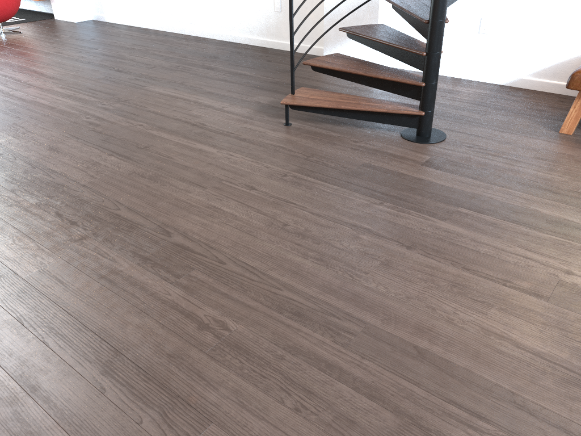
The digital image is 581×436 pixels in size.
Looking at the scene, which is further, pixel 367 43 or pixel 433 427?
pixel 367 43

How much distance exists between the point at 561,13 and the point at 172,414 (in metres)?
4.04

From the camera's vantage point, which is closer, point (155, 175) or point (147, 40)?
point (155, 175)

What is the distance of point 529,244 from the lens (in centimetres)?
228

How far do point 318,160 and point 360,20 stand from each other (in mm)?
2183

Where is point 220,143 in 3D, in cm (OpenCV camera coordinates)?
(-47, -50, 339)

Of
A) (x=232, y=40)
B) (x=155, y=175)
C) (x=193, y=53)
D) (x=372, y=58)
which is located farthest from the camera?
(x=232, y=40)

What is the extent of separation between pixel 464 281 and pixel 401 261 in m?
0.27

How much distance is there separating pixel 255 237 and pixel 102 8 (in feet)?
21.8

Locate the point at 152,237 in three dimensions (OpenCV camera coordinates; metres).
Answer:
(-0.66, 0.09, 2.41)

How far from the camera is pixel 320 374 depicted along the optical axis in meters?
1.66

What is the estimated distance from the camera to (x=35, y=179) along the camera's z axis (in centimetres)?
299

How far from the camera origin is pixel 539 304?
1934mm

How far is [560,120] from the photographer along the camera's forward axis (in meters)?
3.61

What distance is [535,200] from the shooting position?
2.62 meters

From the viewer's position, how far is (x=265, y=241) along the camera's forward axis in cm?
235

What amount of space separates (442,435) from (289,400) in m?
0.46

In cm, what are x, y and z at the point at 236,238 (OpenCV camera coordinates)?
(-26, 10, 238)

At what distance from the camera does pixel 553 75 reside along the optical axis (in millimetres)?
4100

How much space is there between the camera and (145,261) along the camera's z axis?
2.24 metres

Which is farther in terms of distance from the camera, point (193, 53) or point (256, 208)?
point (193, 53)

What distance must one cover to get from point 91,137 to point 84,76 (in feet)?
5.67

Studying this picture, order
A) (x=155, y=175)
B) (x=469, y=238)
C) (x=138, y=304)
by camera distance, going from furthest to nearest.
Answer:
(x=155, y=175)
(x=469, y=238)
(x=138, y=304)
